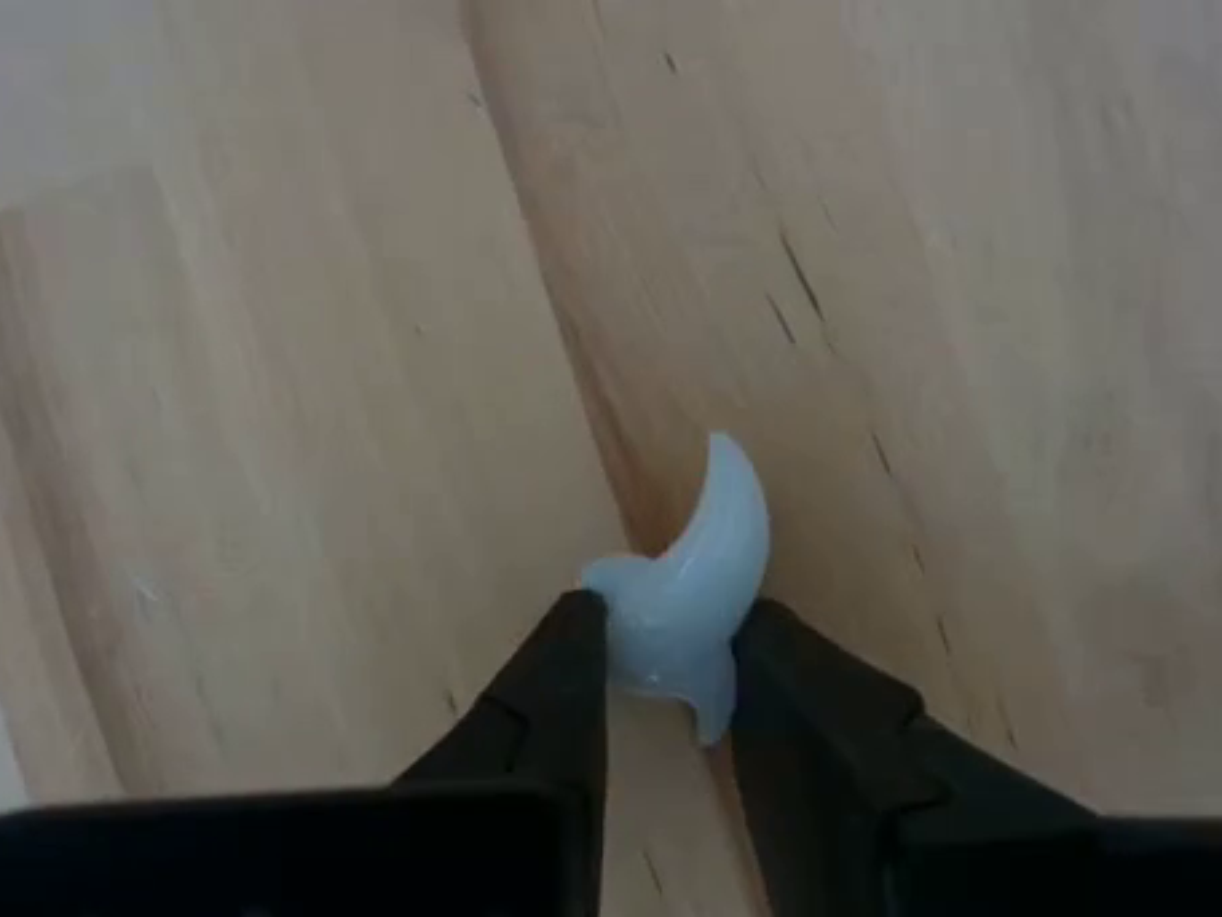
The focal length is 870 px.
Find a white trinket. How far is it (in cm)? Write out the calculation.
Position in the image: (684, 585)
Endpoints: (593, 561), (755, 598)
Apparent span = sqrt((755 - 593)^2 + (598 - 561)^2) = 166 px
Real span: about 1.9 cm
Depth = focal length * real span / apparent span = 870 * 1.9 / 166 = 10.0 cm
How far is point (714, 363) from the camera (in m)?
0.099
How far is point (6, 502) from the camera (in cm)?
10.7
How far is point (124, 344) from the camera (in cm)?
10.5
